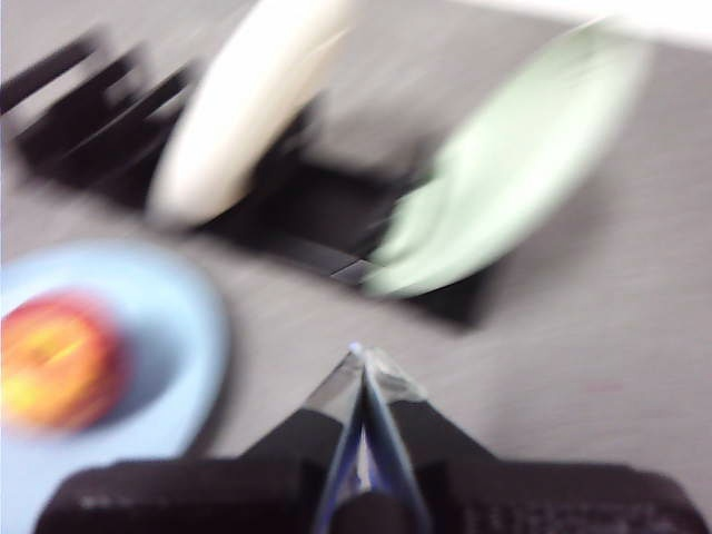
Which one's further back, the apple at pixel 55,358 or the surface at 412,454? It would be the apple at pixel 55,358.
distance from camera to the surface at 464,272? Depth: 260 mm.
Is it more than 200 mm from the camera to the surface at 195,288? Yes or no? yes
